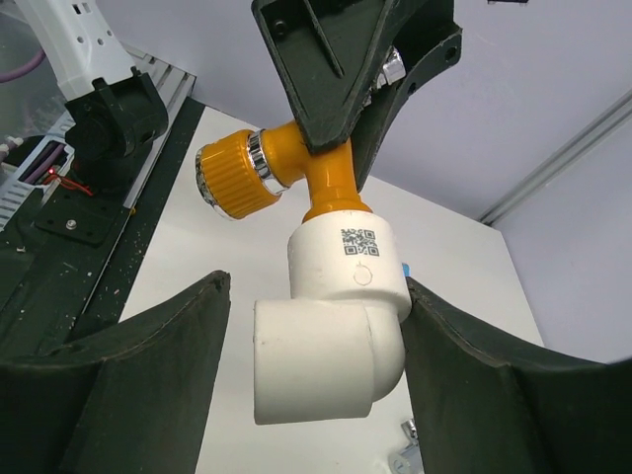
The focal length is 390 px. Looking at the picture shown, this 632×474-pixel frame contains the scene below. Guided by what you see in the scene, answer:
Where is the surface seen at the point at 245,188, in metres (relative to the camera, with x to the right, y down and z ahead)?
(-0.031, -0.021, 0.165)

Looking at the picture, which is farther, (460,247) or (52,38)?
(460,247)

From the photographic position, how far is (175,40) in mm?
656

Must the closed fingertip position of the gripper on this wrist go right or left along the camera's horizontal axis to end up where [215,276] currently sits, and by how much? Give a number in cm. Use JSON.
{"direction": "left", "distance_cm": 3.4}

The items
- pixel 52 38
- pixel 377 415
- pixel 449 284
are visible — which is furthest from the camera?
pixel 449 284

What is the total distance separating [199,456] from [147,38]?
0.645 meters

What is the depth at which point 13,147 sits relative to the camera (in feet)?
1.482

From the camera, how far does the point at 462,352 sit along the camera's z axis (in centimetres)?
7.9

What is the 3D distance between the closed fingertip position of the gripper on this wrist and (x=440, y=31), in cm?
15.6

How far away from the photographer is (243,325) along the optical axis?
0.456 metres

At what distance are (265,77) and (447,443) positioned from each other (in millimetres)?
707

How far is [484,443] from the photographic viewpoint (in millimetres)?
70

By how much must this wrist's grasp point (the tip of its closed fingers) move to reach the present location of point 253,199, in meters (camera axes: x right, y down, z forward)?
(-0.025, -0.034, 0.019)

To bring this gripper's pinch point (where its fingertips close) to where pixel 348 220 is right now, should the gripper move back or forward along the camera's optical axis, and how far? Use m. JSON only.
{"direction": "back", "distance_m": 0.033}

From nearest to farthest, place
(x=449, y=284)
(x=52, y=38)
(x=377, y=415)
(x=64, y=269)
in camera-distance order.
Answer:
(x=52, y=38) → (x=64, y=269) → (x=377, y=415) → (x=449, y=284)

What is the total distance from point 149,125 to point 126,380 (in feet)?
1.282

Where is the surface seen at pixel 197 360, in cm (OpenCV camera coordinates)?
(-3.5, 3.6, 11.2)

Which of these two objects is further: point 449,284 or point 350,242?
point 449,284

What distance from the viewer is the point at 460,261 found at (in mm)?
739

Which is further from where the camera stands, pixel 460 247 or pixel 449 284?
pixel 460 247

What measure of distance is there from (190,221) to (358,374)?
0.452m

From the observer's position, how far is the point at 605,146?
0.719 metres

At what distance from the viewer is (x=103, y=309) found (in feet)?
1.316

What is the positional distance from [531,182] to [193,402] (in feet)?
2.923

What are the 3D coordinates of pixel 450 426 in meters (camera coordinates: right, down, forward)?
(0.030, 0.043, 0.087)

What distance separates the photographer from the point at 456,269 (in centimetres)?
71.7

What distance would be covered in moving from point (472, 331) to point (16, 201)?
1.619 feet
